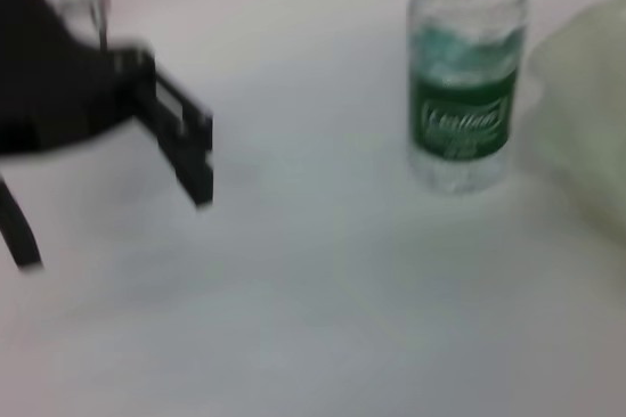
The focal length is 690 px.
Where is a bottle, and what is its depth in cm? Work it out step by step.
Pixel: (465, 30)
Edges: (411, 91), (514, 91)
Apparent size = 514 - 411 = 103 px
Actual size: about 5.4 cm
Depth = focal length * actual size / apparent size = 690 * 5.4 / 103 = 36.2 cm
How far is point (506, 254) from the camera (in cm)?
37.9
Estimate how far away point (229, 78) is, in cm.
49.5
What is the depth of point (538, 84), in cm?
46.7
